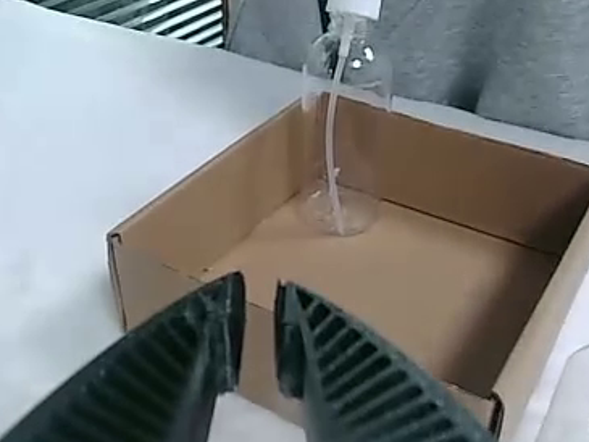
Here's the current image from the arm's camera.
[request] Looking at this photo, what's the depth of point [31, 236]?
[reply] Roughly 35.8 cm
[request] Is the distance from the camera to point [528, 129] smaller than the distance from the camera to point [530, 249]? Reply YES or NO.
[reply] NO
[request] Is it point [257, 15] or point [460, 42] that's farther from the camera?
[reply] Point [257, 15]
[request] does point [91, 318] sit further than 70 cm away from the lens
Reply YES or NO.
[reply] NO
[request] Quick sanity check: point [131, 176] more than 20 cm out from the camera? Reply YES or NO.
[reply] YES
